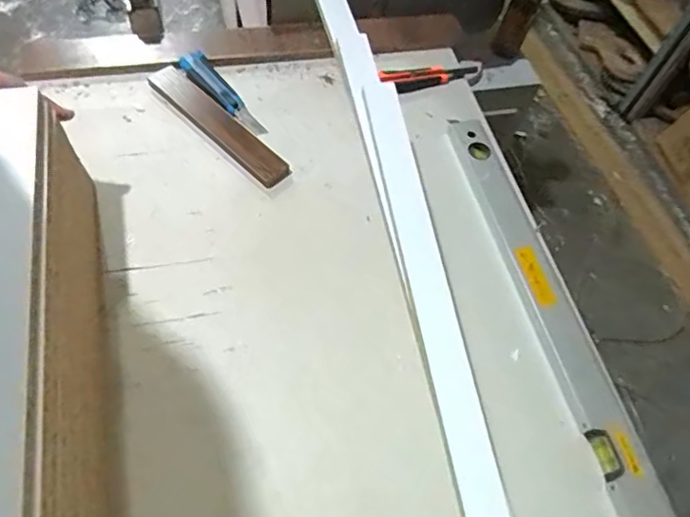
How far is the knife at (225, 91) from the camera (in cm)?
78.3
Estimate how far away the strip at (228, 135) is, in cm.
77.2
